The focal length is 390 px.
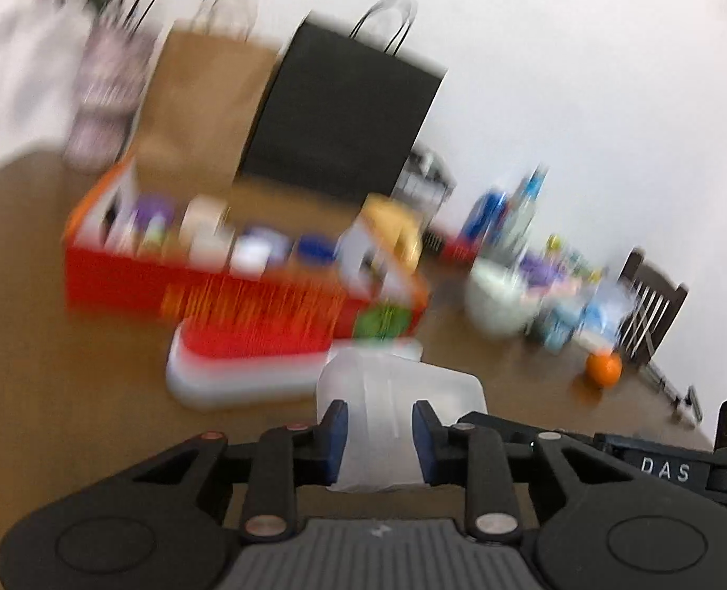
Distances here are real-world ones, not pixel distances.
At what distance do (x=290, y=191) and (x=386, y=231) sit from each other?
0.597 ft

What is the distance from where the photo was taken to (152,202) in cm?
43.2

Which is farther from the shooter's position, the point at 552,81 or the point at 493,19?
the point at 552,81

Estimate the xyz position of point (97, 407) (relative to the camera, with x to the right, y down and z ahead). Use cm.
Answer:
(-17.1, 6.9, 20.3)

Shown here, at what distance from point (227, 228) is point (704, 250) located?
60.15 inches

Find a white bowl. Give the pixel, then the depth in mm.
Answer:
[496,300], 508 mm

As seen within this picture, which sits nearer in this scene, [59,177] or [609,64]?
[59,177]

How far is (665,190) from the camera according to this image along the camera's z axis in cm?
93.8

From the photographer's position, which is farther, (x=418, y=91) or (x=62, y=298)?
(x=418, y=91)

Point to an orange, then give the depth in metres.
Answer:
(604, 371), 0.528 metres

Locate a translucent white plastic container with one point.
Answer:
(385, 410)

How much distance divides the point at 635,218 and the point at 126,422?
1.274 metres

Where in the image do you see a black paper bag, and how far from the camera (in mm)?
[343, 115], 579 mm

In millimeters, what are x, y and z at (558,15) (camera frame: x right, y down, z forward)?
(417, -627, 624)

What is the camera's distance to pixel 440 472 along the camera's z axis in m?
0.096

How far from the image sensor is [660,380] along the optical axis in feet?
2.364

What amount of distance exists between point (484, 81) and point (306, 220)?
0.494m

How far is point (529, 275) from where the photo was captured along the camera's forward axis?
688 millimetres

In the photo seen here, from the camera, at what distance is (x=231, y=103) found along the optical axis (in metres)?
0.557

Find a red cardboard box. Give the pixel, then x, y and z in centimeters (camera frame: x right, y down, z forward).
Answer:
(216, 279), at (-11.0, -1.3, 28.1)

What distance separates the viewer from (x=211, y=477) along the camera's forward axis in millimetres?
76

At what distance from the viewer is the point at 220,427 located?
237 millimetres
